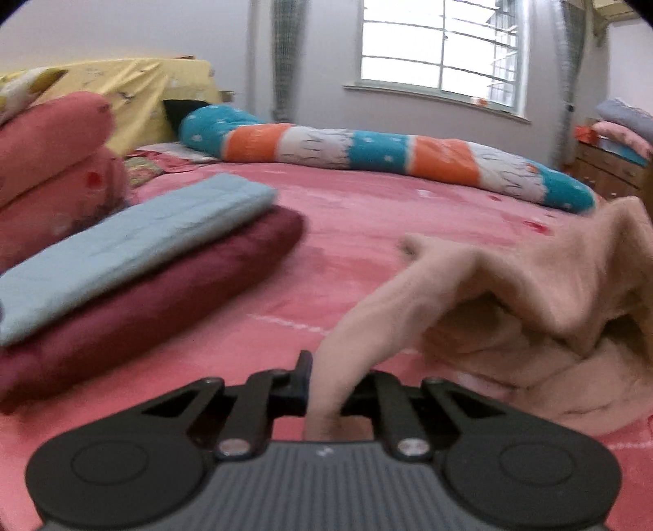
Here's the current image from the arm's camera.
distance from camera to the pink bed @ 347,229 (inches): 21.3
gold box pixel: No gold box visible.
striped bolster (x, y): 367,147
